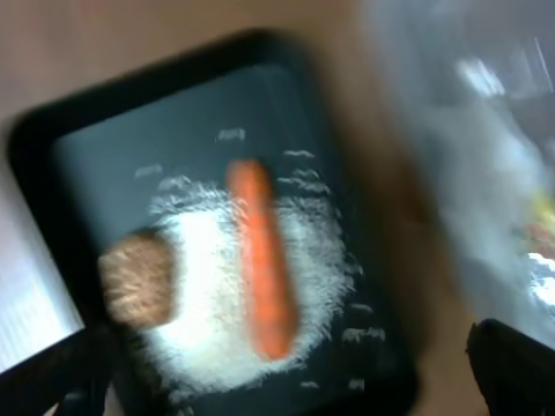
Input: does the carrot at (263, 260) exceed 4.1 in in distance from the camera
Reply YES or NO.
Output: YES
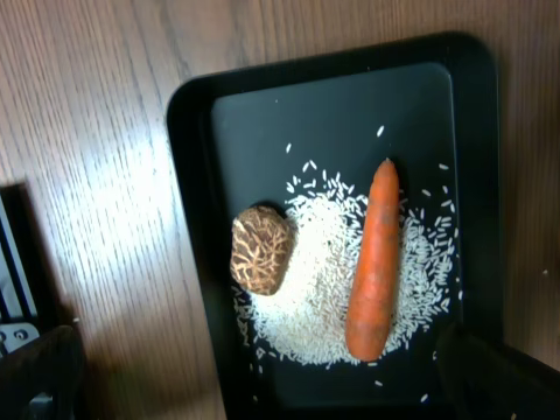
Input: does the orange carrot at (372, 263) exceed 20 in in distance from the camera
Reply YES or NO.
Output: NO
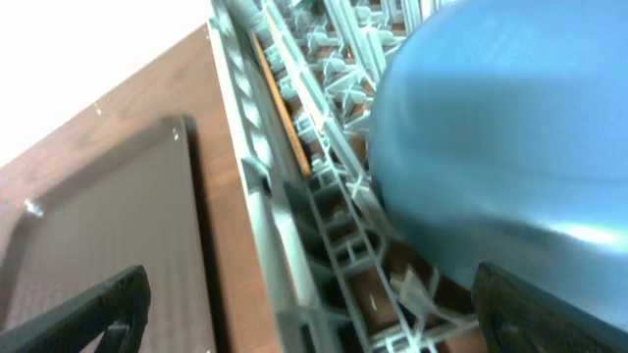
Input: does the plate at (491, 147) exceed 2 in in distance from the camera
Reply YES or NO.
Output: YES
